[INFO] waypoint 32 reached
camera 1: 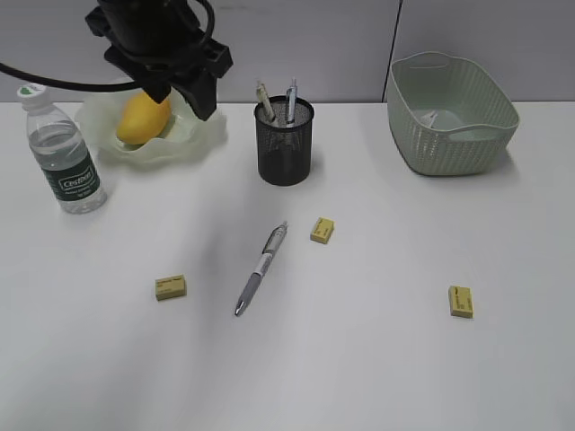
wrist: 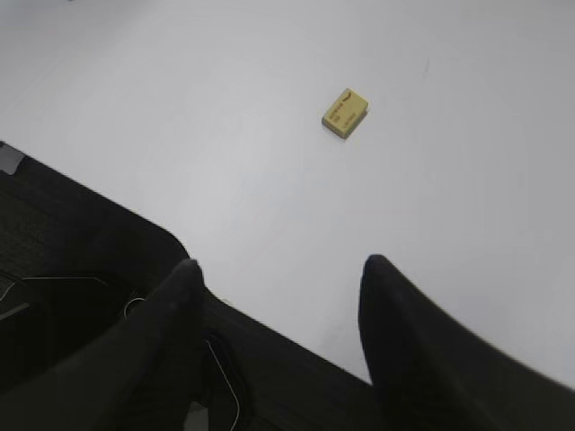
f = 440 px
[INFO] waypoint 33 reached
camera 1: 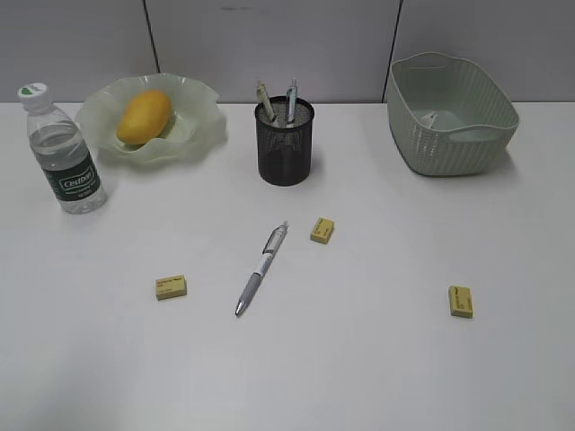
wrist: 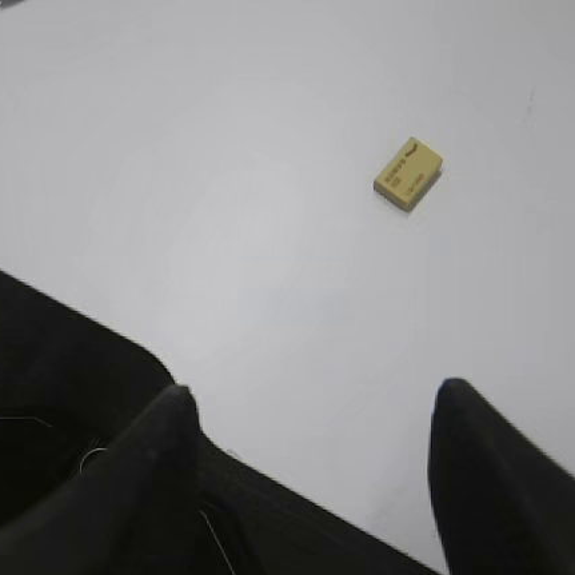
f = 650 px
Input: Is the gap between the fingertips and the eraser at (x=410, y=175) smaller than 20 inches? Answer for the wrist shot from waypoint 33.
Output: yes
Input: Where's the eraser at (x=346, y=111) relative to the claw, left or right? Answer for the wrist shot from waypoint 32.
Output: right
